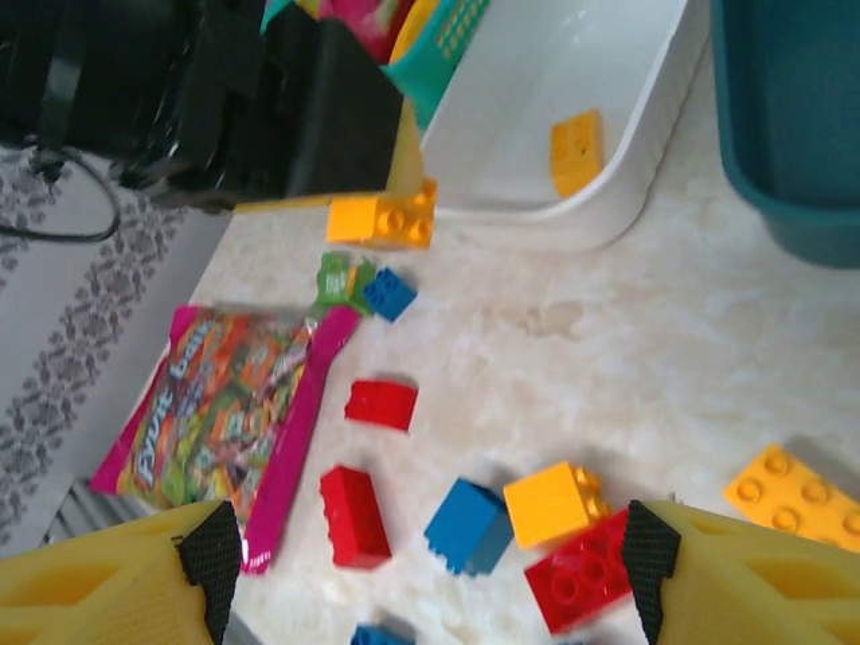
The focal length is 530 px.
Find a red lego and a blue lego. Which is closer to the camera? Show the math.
Red lego: pixel (581, 578), depth: about 24.6 cm
Blue lego: pixel (470, 531), depth: about 27.7 cm
Depths: 24.6 < 27.7
Closer: red lego
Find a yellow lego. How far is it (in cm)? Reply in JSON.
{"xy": [777, 491], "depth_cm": 21.5}
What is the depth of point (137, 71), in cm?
14.6
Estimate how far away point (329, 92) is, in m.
0.165
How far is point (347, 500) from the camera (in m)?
0.337
